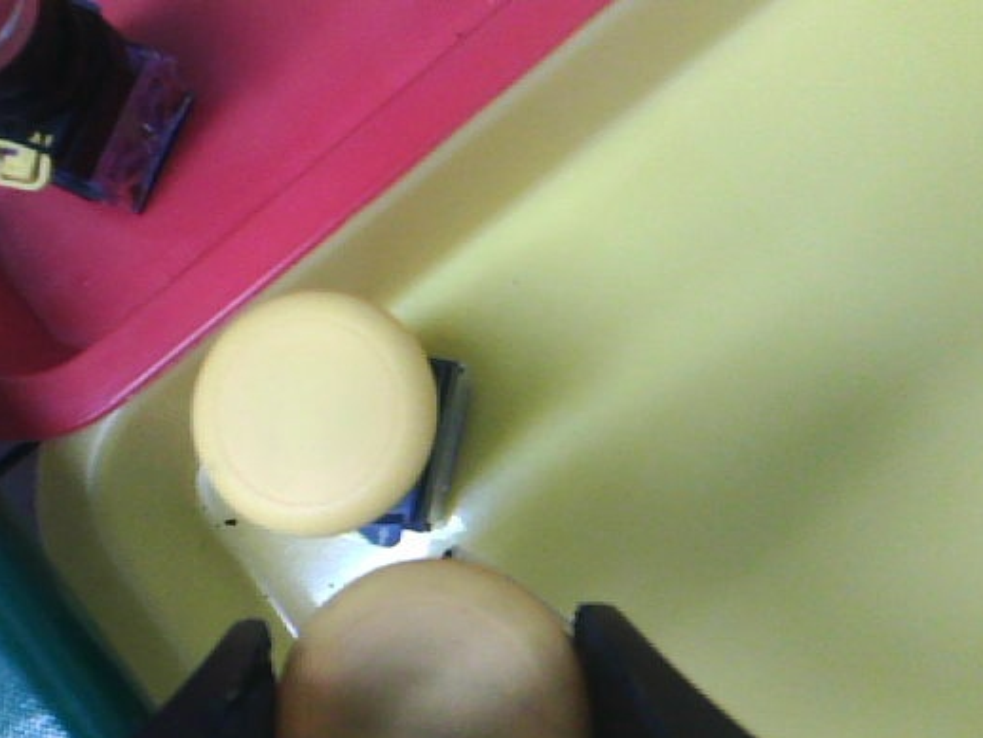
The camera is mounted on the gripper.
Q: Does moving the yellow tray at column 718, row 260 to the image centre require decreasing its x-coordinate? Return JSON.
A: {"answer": "yes"}
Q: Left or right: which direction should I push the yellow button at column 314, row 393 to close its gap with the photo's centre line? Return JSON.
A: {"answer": "right"}
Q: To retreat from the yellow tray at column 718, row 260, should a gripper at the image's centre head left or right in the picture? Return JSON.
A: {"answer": "left"}
